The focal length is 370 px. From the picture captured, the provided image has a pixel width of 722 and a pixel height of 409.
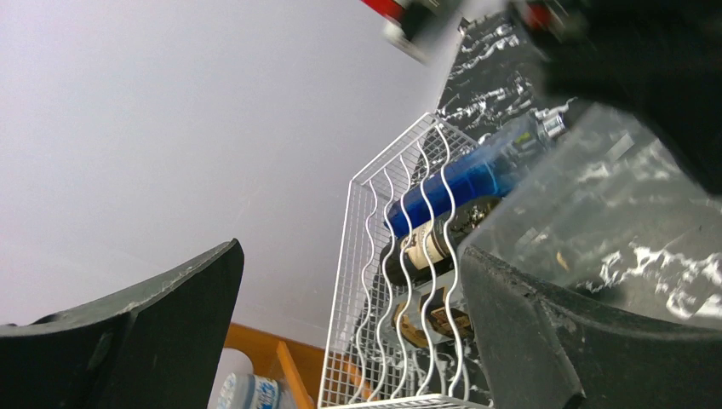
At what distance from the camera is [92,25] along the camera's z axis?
575mm

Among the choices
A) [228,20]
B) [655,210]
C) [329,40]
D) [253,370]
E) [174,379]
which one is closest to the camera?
[174,379]

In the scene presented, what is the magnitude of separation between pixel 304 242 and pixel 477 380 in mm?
397

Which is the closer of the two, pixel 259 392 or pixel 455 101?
pixel 259 392

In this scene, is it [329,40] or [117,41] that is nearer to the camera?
[117,41]

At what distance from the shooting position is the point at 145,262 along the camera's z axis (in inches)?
23.92

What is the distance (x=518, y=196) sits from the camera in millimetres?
510

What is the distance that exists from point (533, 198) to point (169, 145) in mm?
576

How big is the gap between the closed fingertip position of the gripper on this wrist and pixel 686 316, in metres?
0.330

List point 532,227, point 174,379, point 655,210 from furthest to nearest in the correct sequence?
1. point 532,227
2. point 655,210
3. point 174,379

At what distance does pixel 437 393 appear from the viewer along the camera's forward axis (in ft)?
1.608

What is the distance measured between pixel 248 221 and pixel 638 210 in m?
0.573

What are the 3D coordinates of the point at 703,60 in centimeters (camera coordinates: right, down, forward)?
(11.1, -4.7, 11.6)

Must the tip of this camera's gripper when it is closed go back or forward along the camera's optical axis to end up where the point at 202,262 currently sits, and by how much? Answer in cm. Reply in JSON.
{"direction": "back", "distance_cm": 2.9}

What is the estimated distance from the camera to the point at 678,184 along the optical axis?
13.83 inches

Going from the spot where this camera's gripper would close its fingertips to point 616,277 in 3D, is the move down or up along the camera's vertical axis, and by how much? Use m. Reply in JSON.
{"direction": "down", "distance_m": 0.051}

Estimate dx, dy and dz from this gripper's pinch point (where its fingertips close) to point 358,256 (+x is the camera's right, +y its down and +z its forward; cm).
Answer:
(1.2, 8.3, 61.9)

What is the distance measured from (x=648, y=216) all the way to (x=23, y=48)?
0.842 meters

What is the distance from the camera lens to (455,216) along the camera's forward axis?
48.9 centimetres

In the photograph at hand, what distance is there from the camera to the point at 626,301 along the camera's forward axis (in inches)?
13.67

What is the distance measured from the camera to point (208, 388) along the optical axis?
0.388 feet

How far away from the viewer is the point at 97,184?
1.900ft

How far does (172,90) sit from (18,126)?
0.725 feet

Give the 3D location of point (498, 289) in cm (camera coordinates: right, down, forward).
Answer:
(4.3, 2.4, 11.1)

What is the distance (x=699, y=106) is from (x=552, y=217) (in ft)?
1.121

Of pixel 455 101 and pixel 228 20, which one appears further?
pixel 455 101

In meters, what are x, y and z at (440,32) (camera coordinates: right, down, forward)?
(0.038, -0.077, 0.161)
